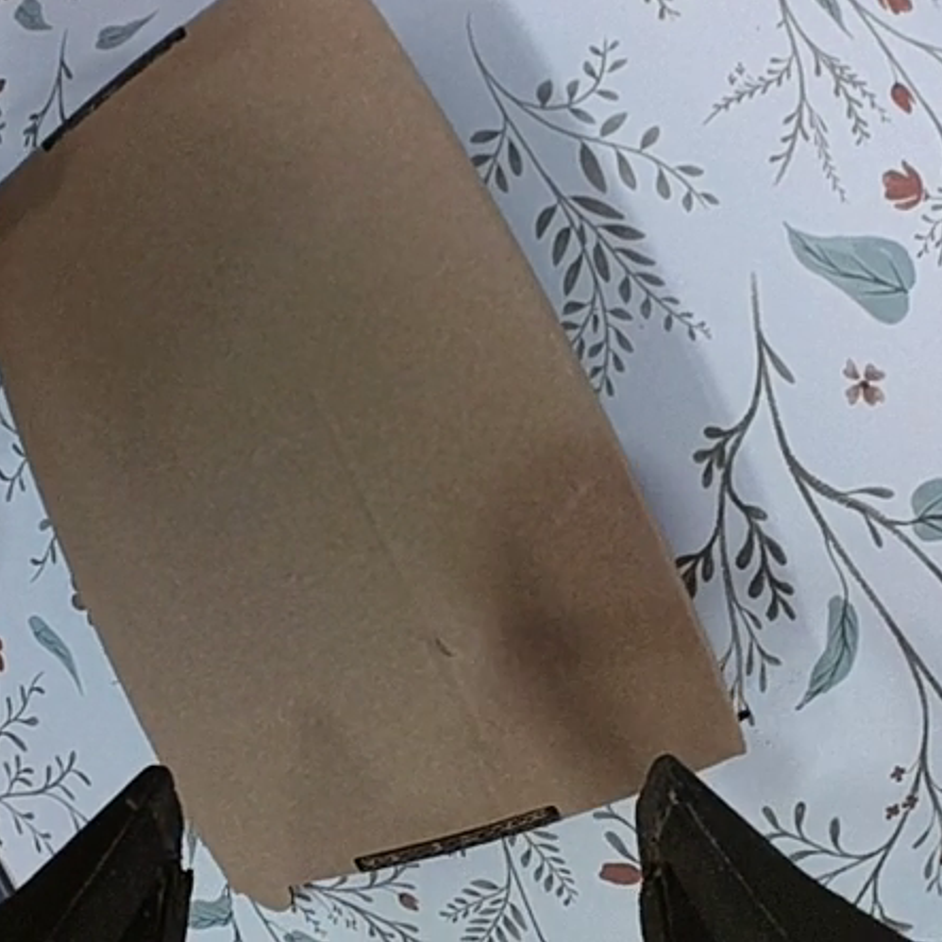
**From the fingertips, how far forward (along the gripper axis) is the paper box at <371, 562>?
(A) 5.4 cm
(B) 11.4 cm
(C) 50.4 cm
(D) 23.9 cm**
(A)

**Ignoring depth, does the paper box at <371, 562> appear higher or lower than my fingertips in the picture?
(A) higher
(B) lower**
(A)

